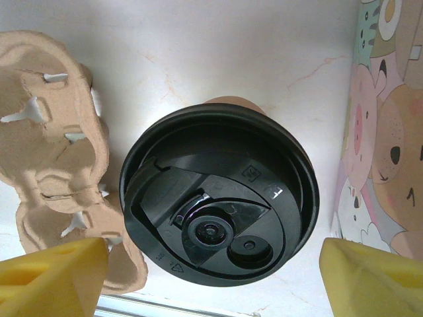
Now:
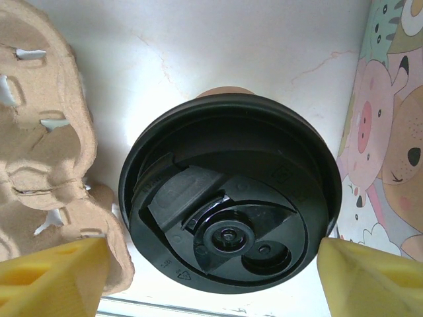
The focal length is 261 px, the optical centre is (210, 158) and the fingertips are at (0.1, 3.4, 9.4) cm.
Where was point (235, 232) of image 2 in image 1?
[216, 227]
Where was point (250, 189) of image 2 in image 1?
[226, 188]
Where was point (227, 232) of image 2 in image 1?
[209, 227]
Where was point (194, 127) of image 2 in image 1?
[177, 134]
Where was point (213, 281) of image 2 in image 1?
[204, 273]
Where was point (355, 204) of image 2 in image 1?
[353, 205]
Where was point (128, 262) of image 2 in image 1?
[141, 262]
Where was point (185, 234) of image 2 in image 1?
[174, 229]
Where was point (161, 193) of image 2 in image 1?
[149, 192]
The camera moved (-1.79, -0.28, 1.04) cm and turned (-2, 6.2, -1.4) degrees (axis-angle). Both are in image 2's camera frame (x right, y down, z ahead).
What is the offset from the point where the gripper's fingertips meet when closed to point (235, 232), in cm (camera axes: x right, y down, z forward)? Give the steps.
Match in image 1: (216, 227)
Lens distortion: small
Without the rotation = (216, 227) rotated by (2, -6.2, 1.4) degrees = (186, 217)
Parallax in x = 186 - 235 = -49 px
Pixels from centre = 186 - 210 = -24 px
Depth = (focal length × move right - pixels from centre × move ahead) / parallax = (261 × (-1.79) - (-24) × 1.04) / (-49) = (-467.19 - (-24.96)) / (-49) = -442.23 / (-49) = 9.0 cm
Right of the camera = (x - centre x) × depth / focal length = (235 - 210) × 9.0 / 261 = 0.9 cm
Down from the camera = (y - centre y) × depth / focal length = (232 - 158) × 9.0 / 261 = 2.6 cm
From the fingertips = (right, down, depth) - fingertips = (0.9, 2.6, 9.0) - (0.1, 3.4, 9.4) = (0.8, -0.8, -0.4) cm
If I closed now, would that point be between the fingertips? yes
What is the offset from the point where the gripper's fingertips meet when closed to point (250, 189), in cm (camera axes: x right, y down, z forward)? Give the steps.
Match in image 1: (226, 188)
Lens distortion: small
Without the rotation = (226, 188) rotated by (2, -6.2, 1.4) degrees = (197, 179)
Parallax in x = 197 - 250 = -53 px
Pixels from centre = 197 - 210 = -13 px
Depth = (focal length × move right - pixels from centre × move ahead) / parallax = (261 × (-1.79) - (-13) × 1.04) / (-53) = (-467.19 - (-13.52)) / (-53) = -453.67 / (-53) = 8.6 cm
Right of the camera = (x - centre x) × depth / focal length = (250 - 210) × 8.6 / 261 = 1.3 cm
Down from the camera = (y - centre y) × depth / focal length = (189 - 158) × 8.6 / 261 = 1.0 cm
From the fingertips = (right, down, depth) - fingertips = (1.3, 1.0, 8.6) - (0.1, 3.4, 9.4) = (1.2, -2.4, -0.8) cm
If I closed now, would that point be between the fingertips? no
